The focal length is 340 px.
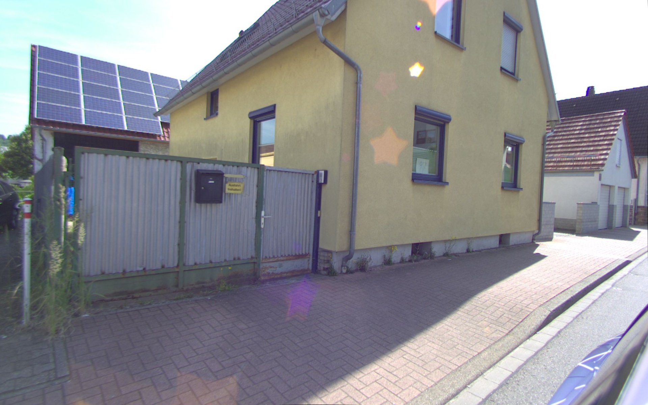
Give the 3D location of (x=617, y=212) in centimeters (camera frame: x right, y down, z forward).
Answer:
(1539, 67, 1730)

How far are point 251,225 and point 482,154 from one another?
19.1ft

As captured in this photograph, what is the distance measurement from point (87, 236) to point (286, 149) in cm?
278

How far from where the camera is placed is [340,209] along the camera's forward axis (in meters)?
5.20

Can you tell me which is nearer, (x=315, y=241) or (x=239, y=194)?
(x=239, y=194)

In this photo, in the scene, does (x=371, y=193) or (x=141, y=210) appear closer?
(x=141, y=210)

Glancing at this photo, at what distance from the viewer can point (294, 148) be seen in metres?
5.01

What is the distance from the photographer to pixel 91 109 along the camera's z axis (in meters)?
15.7

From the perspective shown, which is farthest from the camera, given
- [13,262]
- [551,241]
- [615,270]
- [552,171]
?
[552,171]

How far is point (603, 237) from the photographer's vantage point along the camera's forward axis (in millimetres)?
12733

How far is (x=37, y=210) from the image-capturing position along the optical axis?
3215 millimetres

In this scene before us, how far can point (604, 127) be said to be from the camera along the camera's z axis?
1644cm

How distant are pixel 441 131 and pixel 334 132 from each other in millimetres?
2815

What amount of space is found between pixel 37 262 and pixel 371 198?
14.2 feet

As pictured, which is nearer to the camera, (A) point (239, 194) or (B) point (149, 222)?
(B) point (149, 222)

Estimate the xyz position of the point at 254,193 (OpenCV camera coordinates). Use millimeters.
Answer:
(-918, -75, 4698)

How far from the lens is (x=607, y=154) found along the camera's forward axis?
15.2 m

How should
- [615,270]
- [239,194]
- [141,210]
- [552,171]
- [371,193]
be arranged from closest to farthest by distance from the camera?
[141,210] < [239,194] < [371,193] < [615,270] < [552,171]

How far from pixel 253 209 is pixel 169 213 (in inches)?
44.8

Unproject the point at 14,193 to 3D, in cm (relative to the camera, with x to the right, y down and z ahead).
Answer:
(-283, -4, 311)

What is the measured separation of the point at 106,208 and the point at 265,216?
1.98 metres

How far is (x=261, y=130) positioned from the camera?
5.77 m

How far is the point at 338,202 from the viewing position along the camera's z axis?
517 cm
